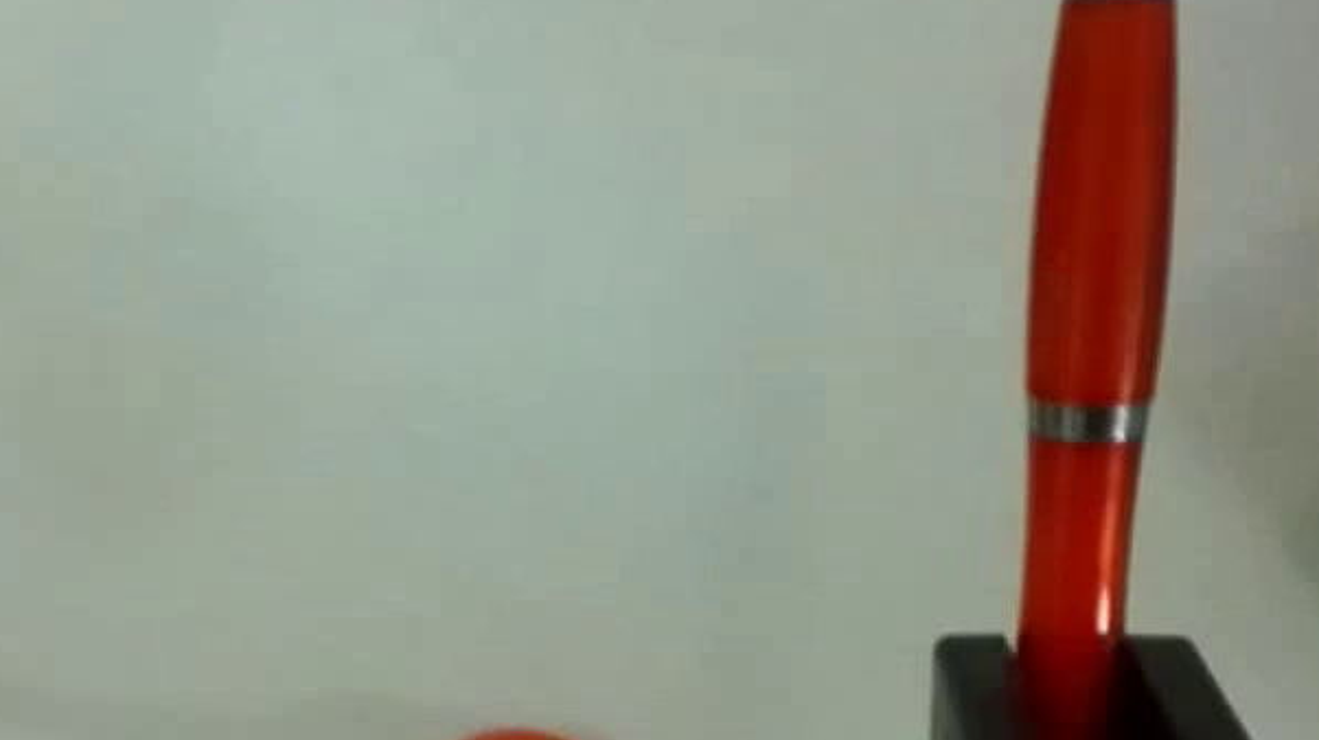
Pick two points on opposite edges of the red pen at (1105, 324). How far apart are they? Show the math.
True size: about 1.2 cm
Edge pixels: (1028, 320), (1162, 328)
Apparent size = sqrt((1162 - 1028)^2 + (328 - 320)^2) = 134 px
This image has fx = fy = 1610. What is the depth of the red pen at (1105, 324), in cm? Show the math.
Distance = focal length * true size / apparent size = 1610 * 1.2 / 134 = 14.4 cm
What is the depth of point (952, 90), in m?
0.212
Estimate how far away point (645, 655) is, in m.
0.258
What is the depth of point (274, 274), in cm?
23.8
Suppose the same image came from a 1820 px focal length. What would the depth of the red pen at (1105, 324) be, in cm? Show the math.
Distance = focal length * true size / apparent size = 1820 * 1.2 / 134 = 16.3 cm
